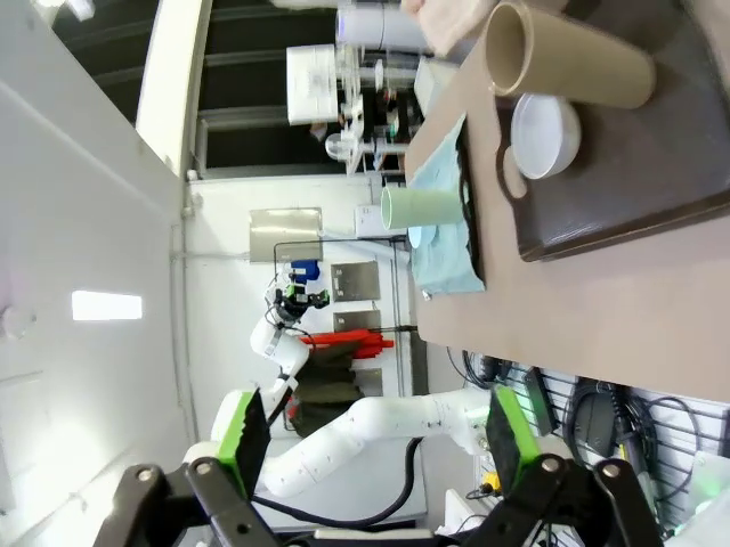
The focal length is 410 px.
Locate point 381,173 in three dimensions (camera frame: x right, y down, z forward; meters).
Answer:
(0.102, -1.042, 3.846)

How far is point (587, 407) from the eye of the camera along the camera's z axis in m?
0.64

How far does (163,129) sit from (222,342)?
2.22m

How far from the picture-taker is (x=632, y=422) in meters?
0.52

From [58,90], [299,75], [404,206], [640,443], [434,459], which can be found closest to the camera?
[640,443]

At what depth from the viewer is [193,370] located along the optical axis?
3917 millimetres

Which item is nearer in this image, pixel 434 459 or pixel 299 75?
pixel 299 75

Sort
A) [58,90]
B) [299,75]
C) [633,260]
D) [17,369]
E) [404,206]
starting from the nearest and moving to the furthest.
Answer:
[633,260]
[404,206]
[17,369]
[58,90]
[299,75]

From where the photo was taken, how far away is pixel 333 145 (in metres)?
3.37

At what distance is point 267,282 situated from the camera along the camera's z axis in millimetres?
4098

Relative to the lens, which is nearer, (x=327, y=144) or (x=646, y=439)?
(x=646, y=439)

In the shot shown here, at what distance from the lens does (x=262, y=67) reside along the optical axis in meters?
4.05

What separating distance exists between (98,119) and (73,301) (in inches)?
44.42

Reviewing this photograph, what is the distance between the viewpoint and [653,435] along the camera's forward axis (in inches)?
19.17

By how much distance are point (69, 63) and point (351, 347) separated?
350.7cm

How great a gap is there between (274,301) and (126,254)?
7.045 feet

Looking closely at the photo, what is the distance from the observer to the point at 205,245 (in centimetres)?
395.2

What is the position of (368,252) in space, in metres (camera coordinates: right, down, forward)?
(-0.019, -0.326, 4.359)

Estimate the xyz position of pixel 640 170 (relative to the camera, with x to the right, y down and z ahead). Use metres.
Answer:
(0.275, -0.115, 0.349)

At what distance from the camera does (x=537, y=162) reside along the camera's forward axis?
483 millimetres

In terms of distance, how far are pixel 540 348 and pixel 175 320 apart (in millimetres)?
3689

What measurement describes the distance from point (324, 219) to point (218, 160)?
1292 millimetres

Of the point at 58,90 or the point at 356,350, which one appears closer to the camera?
the point at 58,90
